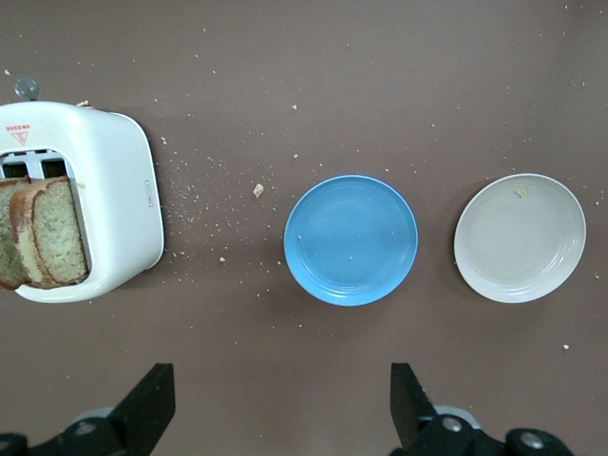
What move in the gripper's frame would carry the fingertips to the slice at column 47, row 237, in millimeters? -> It's 241 millimeters to the left, 40 millimeters up and 193 millimeters forward in the gripper's frame.
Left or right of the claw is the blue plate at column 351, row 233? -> Pretty sure it's right.
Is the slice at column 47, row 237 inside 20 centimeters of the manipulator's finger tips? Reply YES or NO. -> NO
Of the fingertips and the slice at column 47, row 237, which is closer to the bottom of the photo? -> The fingertips are nearer the bottom of the photo than the slice at column 47, row 237.
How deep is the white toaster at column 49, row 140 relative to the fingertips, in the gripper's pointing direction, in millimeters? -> Estimated 228 millimeters.
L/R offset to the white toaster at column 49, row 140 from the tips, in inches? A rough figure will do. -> Best guess: 10 inches to the left.
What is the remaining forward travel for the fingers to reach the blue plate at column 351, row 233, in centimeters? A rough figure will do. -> 40 centimeters along the approach axis.
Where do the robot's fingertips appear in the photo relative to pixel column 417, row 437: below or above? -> The robot's fingertips appear above pixel column 417, row 437 in the photo.
